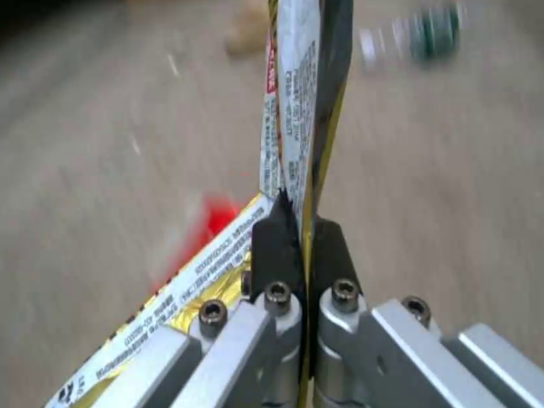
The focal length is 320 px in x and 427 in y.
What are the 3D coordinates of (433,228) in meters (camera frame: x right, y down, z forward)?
(0.167, 0.019, 0.334)

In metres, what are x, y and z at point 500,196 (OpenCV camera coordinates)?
(0.248, -0.006, 0.352)

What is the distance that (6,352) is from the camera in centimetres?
29.1

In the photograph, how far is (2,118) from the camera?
0.619 metres

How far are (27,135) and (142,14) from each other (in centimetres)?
50.4

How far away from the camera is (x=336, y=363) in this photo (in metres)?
0.095

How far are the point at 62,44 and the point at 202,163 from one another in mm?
706

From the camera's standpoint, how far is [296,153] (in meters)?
0.129

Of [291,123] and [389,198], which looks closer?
[291,123]

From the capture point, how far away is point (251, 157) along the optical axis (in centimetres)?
44.0

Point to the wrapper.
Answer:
[301, 96]

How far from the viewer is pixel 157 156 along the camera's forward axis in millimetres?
466

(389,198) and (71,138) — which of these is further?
(71,138)

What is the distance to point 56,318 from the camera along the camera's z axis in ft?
1.010

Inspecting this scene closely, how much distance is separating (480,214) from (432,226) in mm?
52

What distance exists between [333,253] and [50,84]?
80.6 centimetres

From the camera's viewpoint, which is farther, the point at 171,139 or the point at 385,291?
the point at 171,139

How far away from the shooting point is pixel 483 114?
44.7 centimetres
